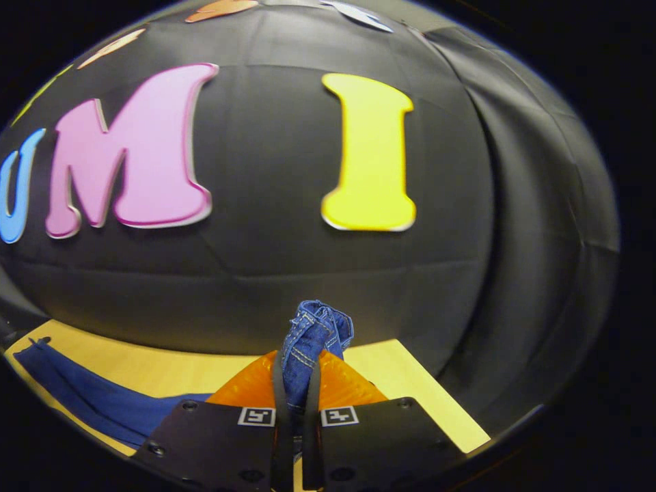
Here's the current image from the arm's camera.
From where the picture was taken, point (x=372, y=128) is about 394 millimetres away.
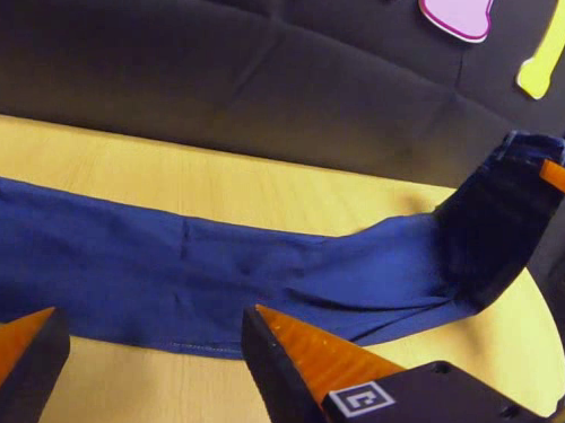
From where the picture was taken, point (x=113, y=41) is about 313 millimetres away.
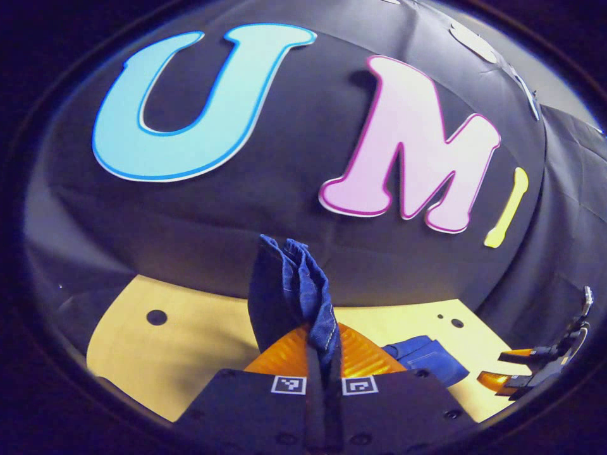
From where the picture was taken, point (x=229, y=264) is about 368 millimetres away.
